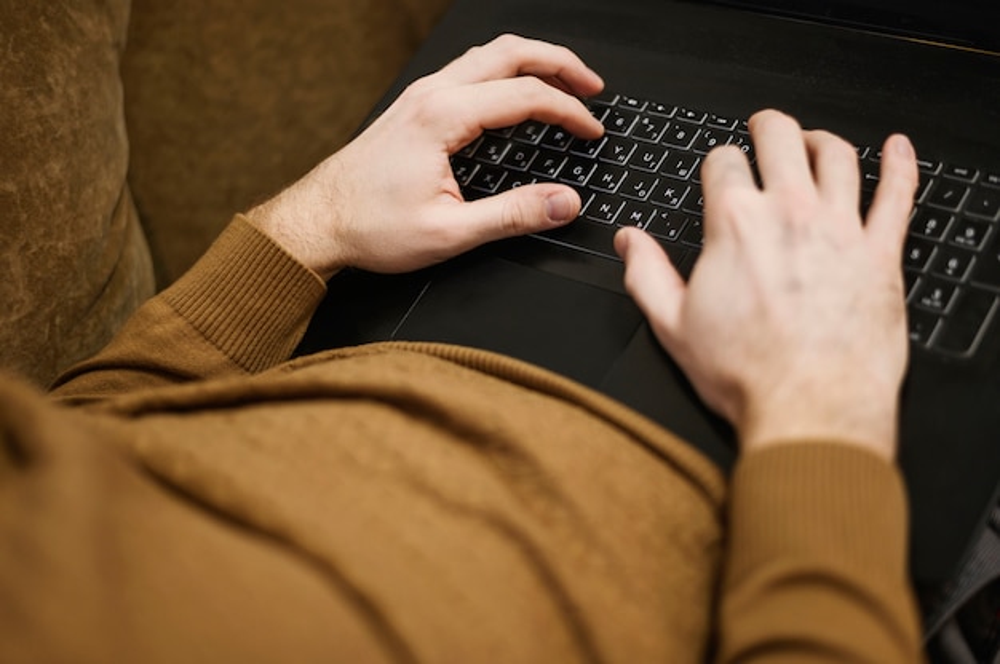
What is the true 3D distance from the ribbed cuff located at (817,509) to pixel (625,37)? 16.2in
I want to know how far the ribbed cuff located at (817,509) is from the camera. 30.2in
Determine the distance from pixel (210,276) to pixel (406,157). 5.7in
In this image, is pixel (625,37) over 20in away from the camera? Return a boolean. True
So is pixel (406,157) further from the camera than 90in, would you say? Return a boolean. False
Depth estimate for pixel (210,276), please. 40.5in
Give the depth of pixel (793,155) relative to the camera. 35.2in
